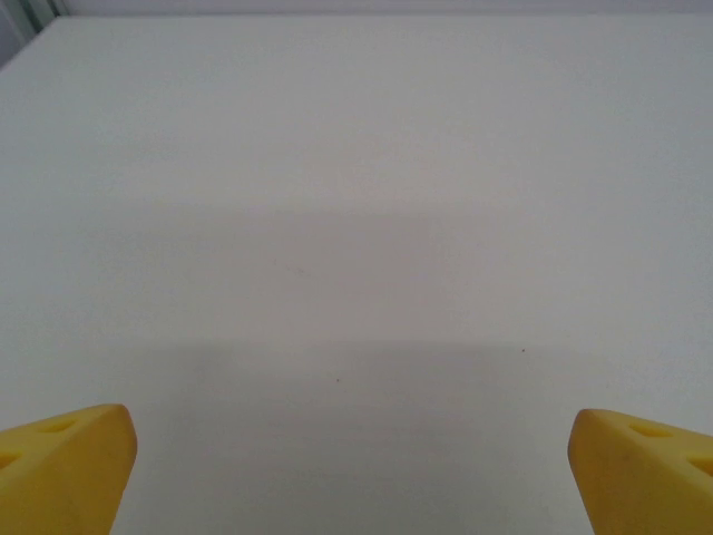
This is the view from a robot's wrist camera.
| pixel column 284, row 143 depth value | 26.6 centimeters |
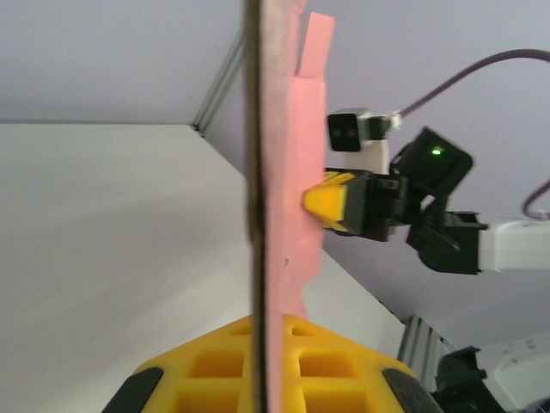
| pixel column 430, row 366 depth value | 63.8 centimeters |
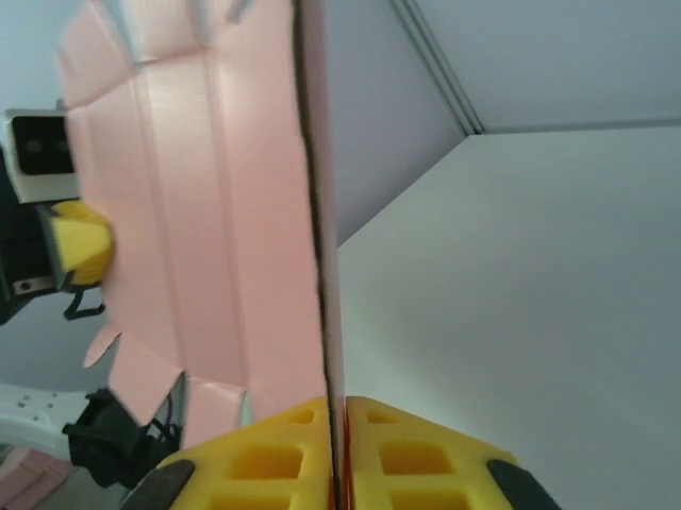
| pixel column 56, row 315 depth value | 73.2 centimeters |
